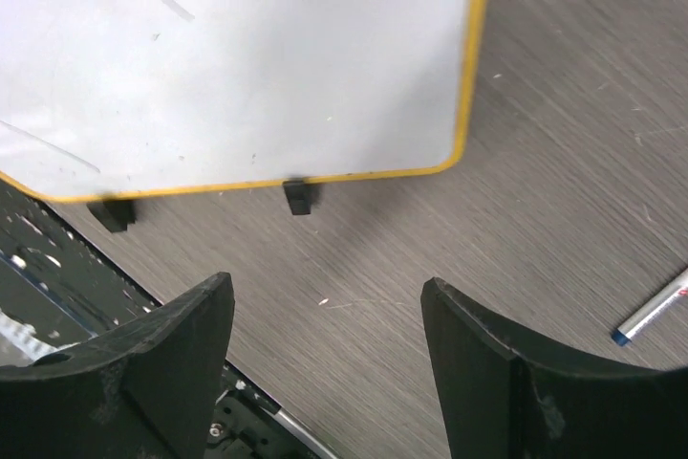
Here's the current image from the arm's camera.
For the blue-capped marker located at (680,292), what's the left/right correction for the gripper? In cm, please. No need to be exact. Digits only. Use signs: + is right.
23
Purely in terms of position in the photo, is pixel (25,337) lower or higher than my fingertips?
Lower
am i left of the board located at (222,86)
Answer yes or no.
No
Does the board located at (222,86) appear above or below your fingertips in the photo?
Above
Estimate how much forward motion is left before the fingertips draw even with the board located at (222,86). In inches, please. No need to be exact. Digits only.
4
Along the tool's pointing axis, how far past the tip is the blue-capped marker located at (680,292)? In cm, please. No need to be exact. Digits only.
6
